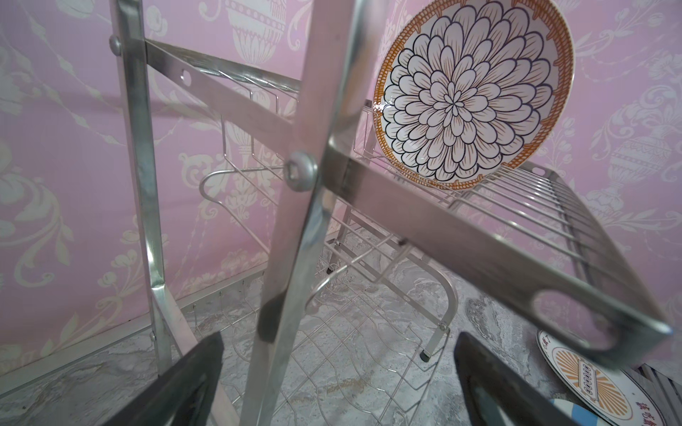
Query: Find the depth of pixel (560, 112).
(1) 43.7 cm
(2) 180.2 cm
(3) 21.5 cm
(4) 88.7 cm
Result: (3) 21.5 cm
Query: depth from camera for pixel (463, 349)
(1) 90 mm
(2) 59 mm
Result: (1) 90 mm
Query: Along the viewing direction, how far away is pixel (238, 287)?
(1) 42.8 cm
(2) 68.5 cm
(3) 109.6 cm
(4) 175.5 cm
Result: (1) 42.8 cm
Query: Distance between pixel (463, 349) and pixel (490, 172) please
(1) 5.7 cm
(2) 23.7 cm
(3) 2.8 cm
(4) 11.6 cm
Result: (2) 23.7 cm
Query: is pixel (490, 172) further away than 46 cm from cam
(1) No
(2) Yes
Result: (1) No
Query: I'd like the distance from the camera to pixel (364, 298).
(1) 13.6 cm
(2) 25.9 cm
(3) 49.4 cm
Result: (3) 49.4 cm
